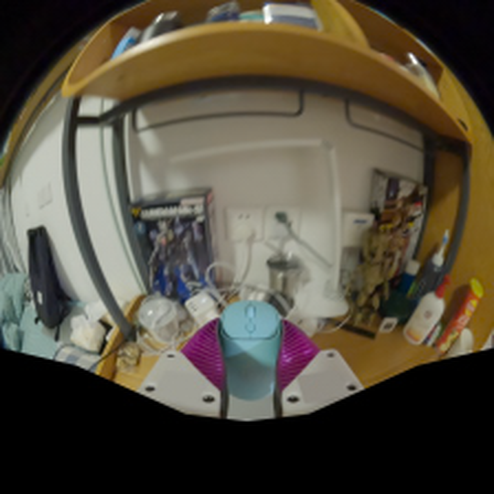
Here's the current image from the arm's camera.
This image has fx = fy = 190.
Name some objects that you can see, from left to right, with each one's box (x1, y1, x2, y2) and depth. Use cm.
- Gundam model box: [132, 187, 216, 304], 40.2 cm
- coiled white cable: [137, 324, 198, 355], 41.2 cm
- white power adapter: [185, 291, 221, 329], 42.8 cm
- coiled white cable: [205, 236, 251, 309], 54.6 cm
- white power adapter: [232, 223, 256, 243], 47.3 cm
- metal cup: [267, 254, 302, 304], 43.8 cm

